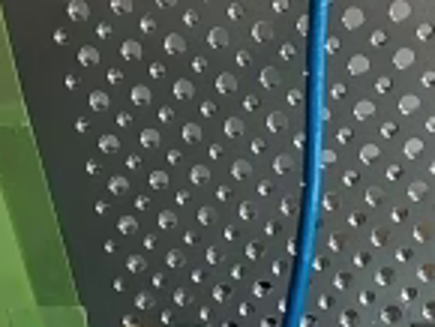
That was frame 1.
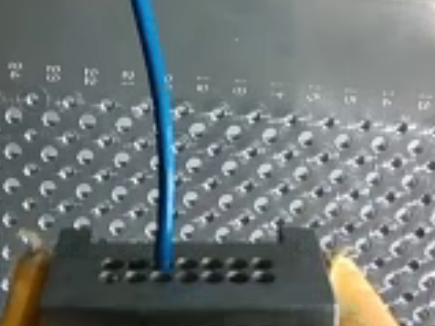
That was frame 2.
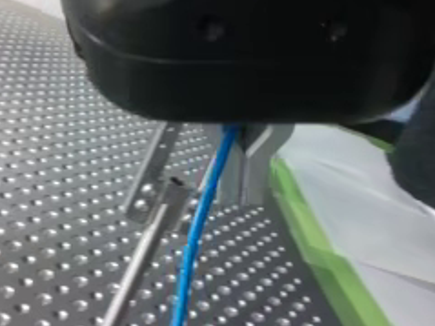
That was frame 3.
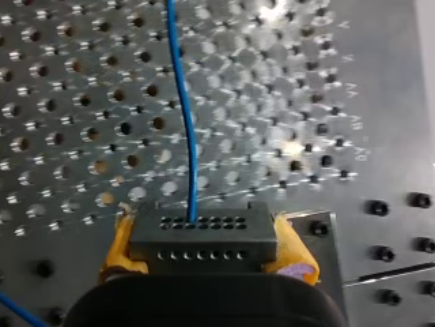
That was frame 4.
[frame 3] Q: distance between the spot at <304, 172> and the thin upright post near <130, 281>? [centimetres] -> 46.1 cm
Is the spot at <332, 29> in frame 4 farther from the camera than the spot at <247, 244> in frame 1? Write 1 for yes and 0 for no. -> 0
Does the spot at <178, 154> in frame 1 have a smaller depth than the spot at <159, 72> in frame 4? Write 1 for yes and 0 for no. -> 0
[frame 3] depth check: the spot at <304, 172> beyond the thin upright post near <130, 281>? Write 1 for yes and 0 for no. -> 1
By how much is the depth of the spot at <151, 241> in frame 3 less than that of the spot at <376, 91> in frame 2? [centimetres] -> 23.0 cm
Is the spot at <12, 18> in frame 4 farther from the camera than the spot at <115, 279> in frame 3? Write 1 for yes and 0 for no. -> 0
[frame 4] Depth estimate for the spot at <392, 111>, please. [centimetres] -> 26.6 cm
